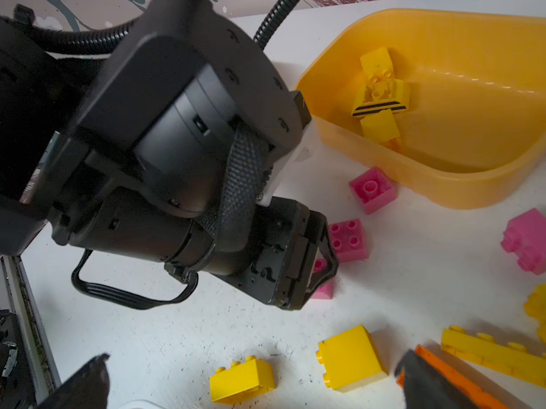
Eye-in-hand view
Question: Would you mind estimating how wide the dark pink square plastic brick @ column 373, row 190 is? Answer in meters. Roughly is fine.
Answer: 0.04 m.

Question: Is it the small pink studded plastic cube @ column 540, row 245 or the yellow-orange plastic tub that's farther from the camera?
A: the yellow-orange plastic tub
B: the small pink studded plastic cube
Answer: A

